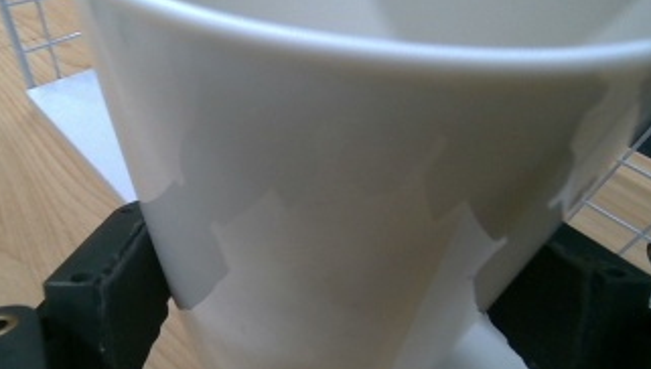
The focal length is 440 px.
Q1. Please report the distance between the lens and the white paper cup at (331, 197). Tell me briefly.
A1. The depth of the white paper cup at (331, 197) is 4.5 cm.

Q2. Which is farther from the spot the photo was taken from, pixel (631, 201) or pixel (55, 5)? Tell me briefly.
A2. Of pixel (631, 201) and pixel (55, 5), the camera is farther from pixel (55, 5).

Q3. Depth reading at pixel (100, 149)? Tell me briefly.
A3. The depth of pixel (100, 149) is 21.3 cm.

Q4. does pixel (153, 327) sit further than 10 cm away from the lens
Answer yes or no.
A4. No.

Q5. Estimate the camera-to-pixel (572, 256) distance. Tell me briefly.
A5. The distance between the lens and pixel (572, 256) is 7.2 cm.

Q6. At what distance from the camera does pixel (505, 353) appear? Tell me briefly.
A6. Pixel (505, 353) appears at a camera distance of 18.2 cm.

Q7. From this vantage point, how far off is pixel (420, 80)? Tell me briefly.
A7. The distance from the camera to pixel (420, 80) is 3.5 cm.

